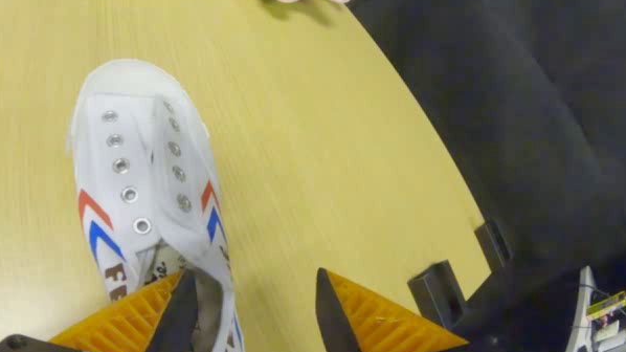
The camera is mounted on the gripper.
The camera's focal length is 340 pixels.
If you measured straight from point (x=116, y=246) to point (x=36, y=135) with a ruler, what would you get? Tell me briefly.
Roughly 118 mm.
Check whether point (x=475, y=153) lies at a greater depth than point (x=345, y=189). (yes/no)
Yes
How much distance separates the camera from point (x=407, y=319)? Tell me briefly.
107 mm, roughly.
